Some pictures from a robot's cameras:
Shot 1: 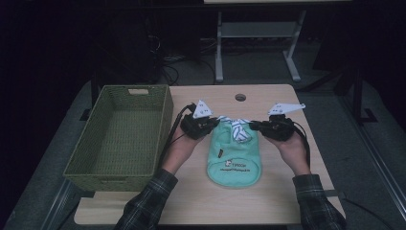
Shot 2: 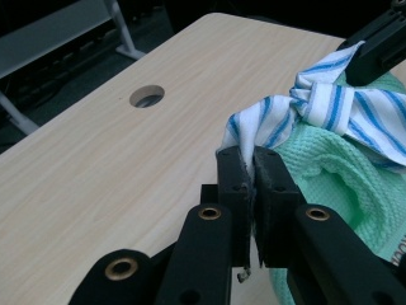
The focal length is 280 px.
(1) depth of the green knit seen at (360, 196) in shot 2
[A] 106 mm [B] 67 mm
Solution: [A]
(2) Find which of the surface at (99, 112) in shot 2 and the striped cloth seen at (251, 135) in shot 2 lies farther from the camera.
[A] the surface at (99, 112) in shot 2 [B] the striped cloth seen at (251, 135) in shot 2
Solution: [A]
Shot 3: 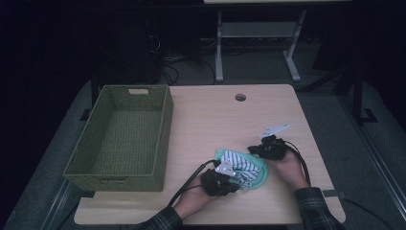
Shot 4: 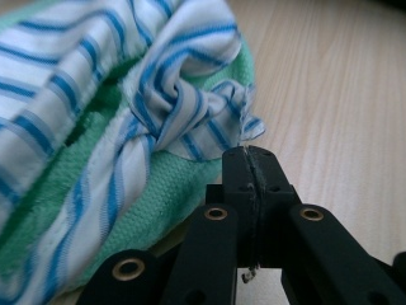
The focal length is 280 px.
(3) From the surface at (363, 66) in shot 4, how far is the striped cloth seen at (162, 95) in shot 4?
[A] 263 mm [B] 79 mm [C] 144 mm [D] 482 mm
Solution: [C]
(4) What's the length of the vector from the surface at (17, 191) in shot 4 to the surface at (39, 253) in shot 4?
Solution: 21 mm.
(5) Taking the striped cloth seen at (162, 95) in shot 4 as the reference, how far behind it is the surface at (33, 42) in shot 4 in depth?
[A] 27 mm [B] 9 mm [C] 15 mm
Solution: [A]
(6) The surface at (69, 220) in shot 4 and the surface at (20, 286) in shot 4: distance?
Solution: 22 mm.
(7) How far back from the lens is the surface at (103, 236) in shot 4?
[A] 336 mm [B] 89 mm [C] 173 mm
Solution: [B]
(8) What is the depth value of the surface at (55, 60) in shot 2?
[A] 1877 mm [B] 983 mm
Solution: [A]
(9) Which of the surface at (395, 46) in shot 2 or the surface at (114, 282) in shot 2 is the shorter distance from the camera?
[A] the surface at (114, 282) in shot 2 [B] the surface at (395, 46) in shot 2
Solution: [A]
